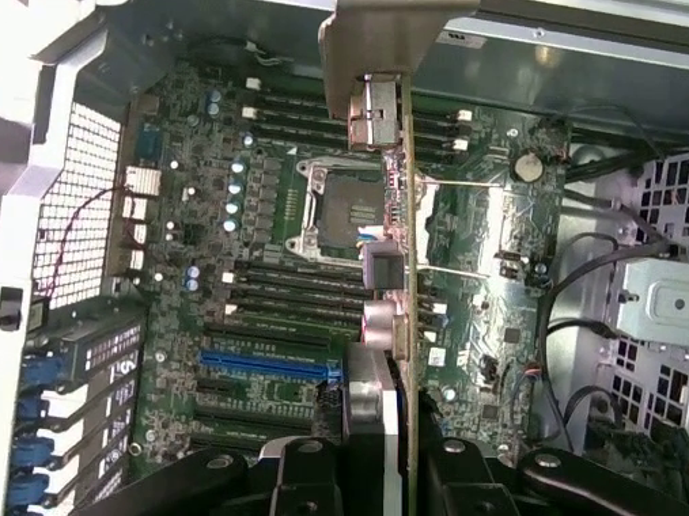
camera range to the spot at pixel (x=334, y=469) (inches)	3.9
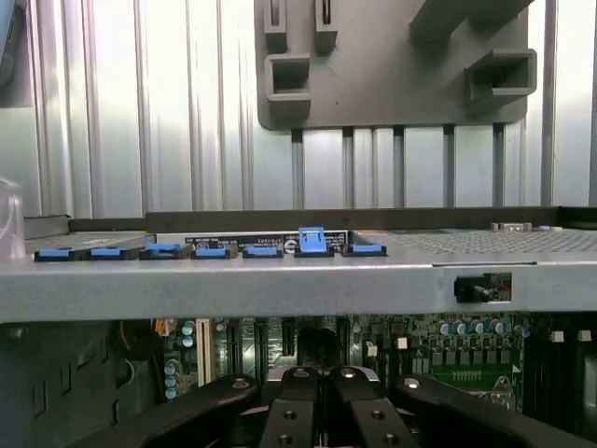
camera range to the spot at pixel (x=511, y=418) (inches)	3.3
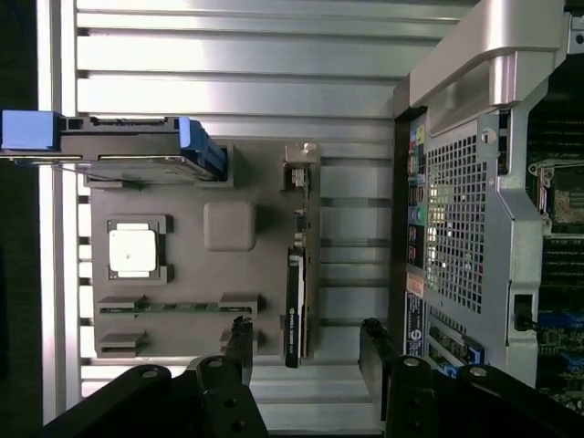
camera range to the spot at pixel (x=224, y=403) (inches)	3.4
